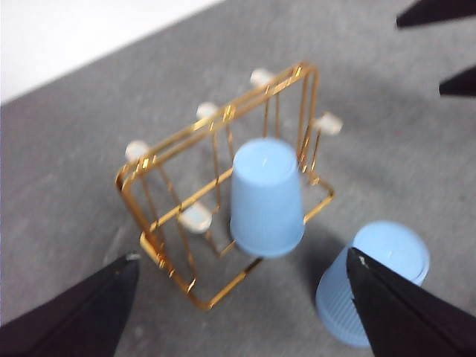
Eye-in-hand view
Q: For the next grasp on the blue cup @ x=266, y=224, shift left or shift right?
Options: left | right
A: right
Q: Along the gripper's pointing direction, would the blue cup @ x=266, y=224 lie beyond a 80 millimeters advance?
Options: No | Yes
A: Yes
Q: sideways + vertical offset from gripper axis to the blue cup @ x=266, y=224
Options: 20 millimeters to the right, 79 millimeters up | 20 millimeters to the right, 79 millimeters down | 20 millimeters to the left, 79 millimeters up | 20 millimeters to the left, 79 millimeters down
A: 20 millimeters to the right, 79 millimeters down
